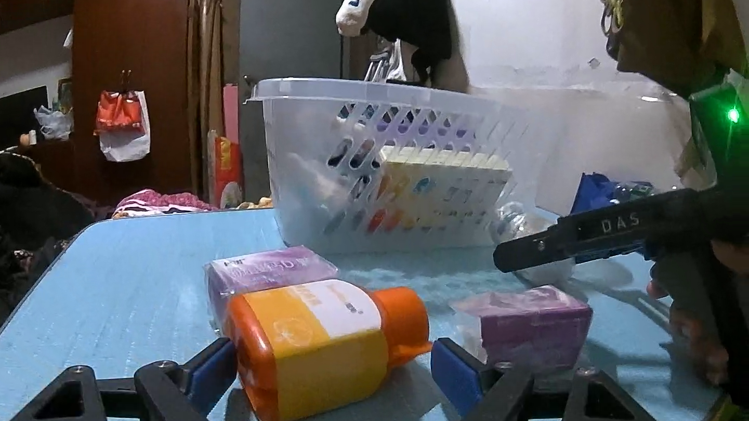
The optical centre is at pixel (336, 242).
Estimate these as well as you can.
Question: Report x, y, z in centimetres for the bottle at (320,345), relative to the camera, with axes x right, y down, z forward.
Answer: -0.5, 2.9, 12.5

